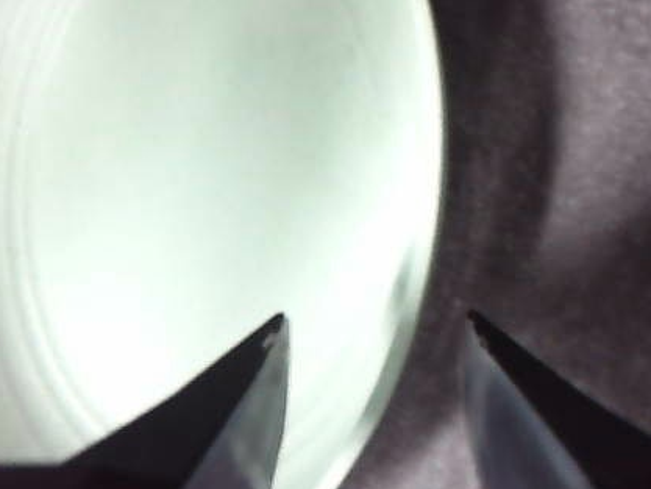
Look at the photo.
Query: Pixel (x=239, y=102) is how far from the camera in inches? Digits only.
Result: 7.6
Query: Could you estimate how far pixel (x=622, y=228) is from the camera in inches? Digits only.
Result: 5.0
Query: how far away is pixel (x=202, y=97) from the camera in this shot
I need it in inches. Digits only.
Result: 8.0
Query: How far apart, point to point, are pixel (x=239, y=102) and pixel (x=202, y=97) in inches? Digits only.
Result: 0.6
